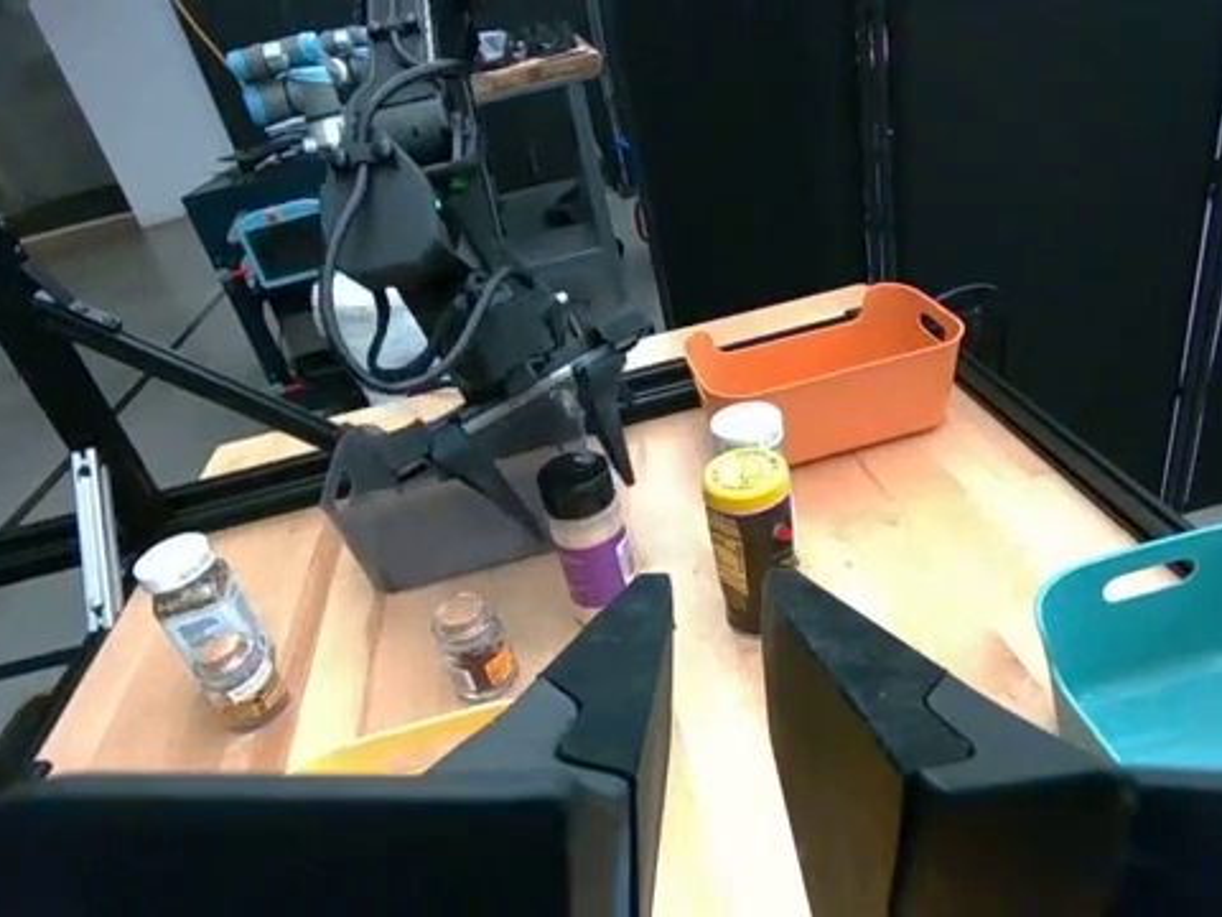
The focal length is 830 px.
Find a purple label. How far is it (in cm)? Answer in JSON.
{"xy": [599, 569], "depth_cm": 49.8}
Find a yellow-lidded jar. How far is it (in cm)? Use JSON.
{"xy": [747, 472], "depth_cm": 45.9}
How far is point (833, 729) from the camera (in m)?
0.075
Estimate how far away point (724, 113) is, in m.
1.396
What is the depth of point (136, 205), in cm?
483.1
